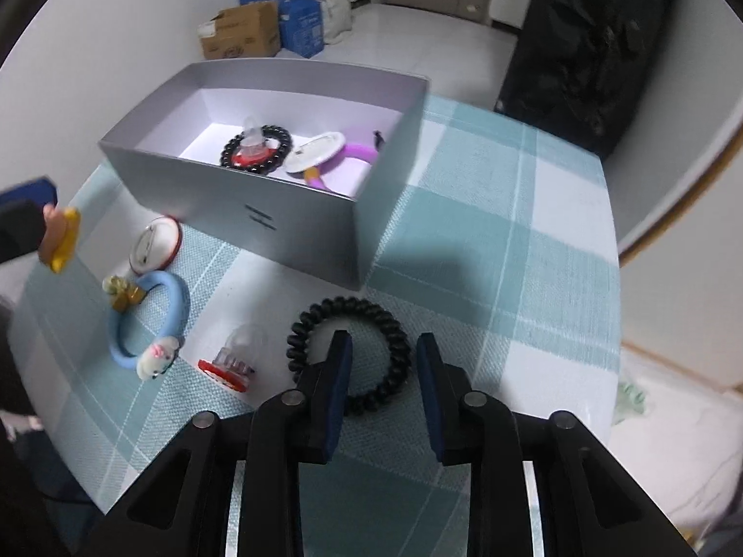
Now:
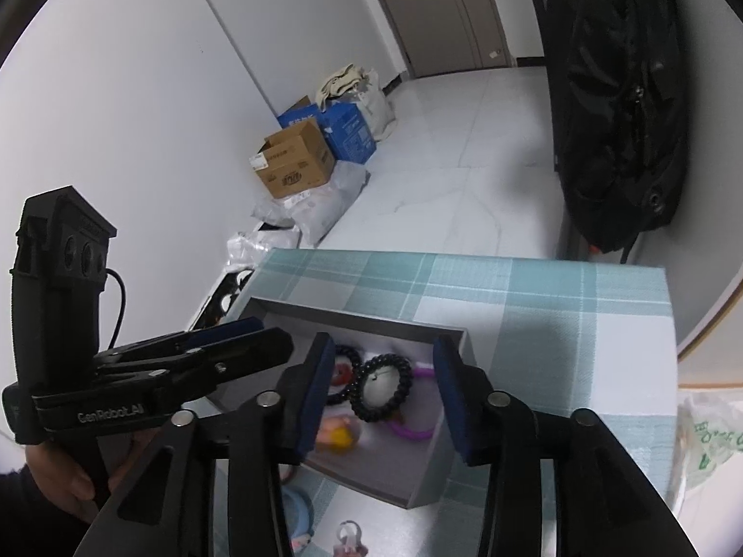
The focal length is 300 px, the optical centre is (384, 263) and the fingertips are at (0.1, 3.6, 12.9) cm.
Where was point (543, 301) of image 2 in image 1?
[483, 132]
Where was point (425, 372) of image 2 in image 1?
[357, 149]
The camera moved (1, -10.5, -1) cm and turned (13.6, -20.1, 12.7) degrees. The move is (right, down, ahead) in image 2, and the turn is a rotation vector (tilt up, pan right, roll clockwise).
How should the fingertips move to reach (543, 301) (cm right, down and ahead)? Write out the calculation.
Match in image 1: (483, 132)
Lens distortion: too large to triangulate
Depth by eye ≈ 20.3 cm
Right of the camera ≈ 12.0 cm
Down from the camera ≈ 2.9 cm
Offset = (right, down, depth) - fingertips = (12.0, 2.9, 20.3) - (0.1, 3.6, 12.9) = (11.9, -0.7, 7.4) cm
Would the fingertips close on that exact spot? no
